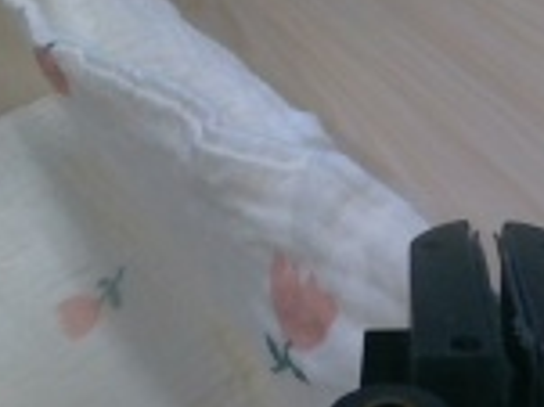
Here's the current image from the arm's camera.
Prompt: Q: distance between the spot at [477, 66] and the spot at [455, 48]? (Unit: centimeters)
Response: Roughly 1.6 cm

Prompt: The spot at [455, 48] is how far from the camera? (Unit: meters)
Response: Roughly 0.322 m

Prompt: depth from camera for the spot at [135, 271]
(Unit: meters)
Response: Roughly 0.268 m

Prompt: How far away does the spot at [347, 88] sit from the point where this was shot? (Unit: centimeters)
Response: Roughly 31.9 cm

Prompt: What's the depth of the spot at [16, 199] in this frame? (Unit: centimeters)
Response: Roughly 31.2 cm

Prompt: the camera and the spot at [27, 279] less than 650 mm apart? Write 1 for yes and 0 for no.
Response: 1

